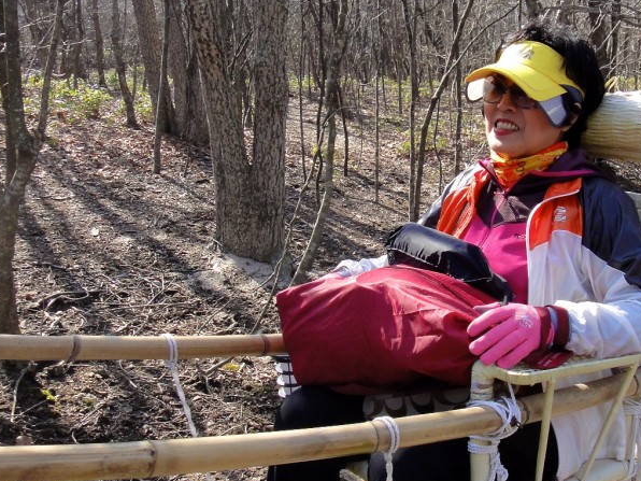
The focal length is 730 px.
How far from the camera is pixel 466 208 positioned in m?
2.26

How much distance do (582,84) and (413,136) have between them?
9.65 ft

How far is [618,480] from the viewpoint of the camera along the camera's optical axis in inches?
76.9

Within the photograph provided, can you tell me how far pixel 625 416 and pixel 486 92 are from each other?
1.00m

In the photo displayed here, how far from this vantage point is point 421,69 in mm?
9178

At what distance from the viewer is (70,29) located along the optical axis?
16.3 metres

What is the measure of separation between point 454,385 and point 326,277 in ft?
1.56

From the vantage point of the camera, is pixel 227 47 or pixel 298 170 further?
pixel 298 170

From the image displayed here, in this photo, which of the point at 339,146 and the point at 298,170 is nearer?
the point at 298,170

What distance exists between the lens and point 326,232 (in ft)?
22.0

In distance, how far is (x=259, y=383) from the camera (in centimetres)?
396

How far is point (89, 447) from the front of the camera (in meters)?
1.20

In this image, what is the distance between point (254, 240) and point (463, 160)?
462 cm

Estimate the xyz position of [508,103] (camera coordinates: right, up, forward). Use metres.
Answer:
(0.54, 0.39, 2.08)

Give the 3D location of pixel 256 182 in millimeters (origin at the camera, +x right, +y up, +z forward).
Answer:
(-439, 405, 5194)

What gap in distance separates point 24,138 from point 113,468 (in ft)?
7.05

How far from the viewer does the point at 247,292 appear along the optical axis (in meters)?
4.97

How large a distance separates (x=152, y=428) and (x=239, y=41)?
2.83 m

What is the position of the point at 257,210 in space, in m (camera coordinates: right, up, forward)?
(-0.44, 0.21, 5.24)

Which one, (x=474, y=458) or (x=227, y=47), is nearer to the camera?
(x=474, y=458)

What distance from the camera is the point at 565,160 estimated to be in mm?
2045

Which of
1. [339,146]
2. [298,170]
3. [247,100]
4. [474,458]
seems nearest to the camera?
[474,458]

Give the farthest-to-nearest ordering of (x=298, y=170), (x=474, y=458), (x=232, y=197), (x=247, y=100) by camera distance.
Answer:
1. (x=298, y=170)
2. (x=247, y=100)
3. (x=232, y=197)
4. (x=474, y=458)
